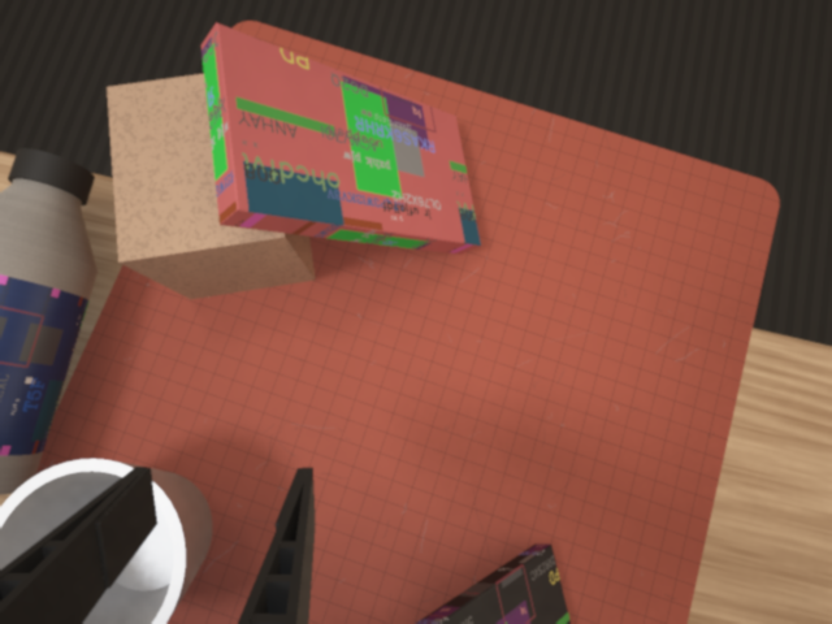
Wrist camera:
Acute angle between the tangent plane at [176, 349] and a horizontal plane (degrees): 0
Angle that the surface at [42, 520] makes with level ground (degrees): 80
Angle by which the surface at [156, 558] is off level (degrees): 0
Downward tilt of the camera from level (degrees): 79
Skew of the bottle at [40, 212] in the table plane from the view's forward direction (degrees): 6
